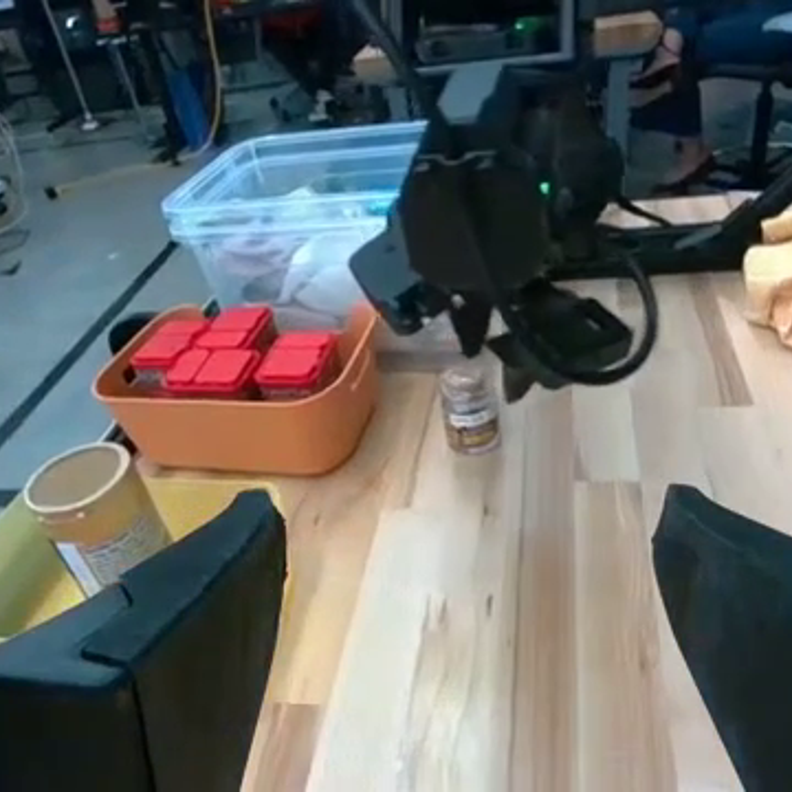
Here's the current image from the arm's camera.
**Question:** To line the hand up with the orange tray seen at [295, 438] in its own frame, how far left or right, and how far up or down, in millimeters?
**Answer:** Left: 88mm, then down: 142mm

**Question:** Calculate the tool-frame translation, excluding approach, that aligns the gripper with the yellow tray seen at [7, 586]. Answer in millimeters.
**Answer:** Left: 267mm, then down: 212mm

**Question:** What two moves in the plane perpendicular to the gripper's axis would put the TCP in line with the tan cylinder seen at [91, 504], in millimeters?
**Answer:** Left: 179mm, then down: 127mm

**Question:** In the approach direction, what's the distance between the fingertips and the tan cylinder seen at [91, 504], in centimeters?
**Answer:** About 24.5cm

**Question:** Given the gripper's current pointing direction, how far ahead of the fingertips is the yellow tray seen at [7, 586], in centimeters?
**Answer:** About 29.3cm

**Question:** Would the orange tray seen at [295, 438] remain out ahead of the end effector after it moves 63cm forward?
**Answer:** No

